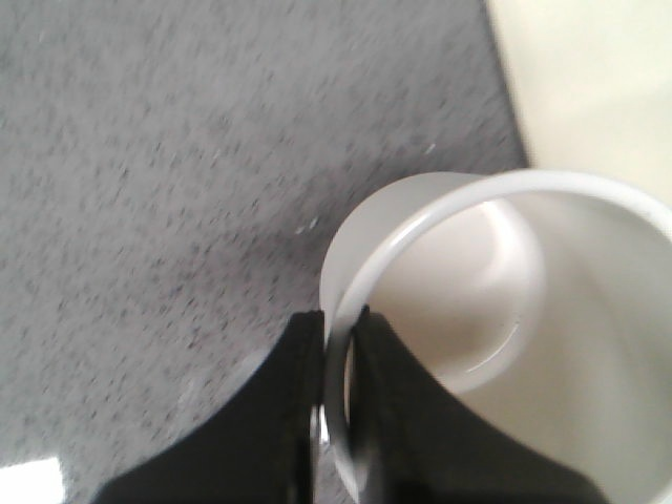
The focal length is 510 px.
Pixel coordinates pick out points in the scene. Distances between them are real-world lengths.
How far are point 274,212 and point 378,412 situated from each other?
201 mm

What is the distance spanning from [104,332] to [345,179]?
15.4cm

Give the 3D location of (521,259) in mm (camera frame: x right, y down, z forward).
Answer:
(67, 11, 187)

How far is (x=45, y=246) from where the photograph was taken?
28.8 centimetres

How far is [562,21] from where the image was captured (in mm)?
263

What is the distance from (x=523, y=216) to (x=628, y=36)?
14.6 centimetres

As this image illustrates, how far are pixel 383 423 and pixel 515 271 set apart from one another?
0.13m

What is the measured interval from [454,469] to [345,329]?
0.05 m

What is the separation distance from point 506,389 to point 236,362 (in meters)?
0.14

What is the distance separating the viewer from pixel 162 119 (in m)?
0.29

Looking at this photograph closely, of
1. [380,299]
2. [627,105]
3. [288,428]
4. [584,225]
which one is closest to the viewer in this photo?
[288,428]

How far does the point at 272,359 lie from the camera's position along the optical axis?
9.6 cm

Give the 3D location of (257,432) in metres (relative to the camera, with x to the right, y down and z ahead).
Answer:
(-0.011, 0.028, 0.071)

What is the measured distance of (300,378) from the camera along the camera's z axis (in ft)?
0.29

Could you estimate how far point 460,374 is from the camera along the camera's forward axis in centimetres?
19.3

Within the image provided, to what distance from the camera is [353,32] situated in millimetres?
278

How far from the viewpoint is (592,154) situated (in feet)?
0.84

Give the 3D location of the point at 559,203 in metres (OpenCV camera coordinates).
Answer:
(0.064, -0.007, 0.149)

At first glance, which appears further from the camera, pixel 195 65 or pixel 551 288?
pixel 195 65

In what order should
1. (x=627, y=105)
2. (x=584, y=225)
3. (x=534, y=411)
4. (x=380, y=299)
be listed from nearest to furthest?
(x=584, y=225) → (x=534, y=411) → (x=380, y=299) → (x=627, y=105)

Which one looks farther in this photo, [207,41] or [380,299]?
[207,41]

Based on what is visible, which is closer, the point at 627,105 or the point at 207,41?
the point at 627,105

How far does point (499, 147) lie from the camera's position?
0.868 feet
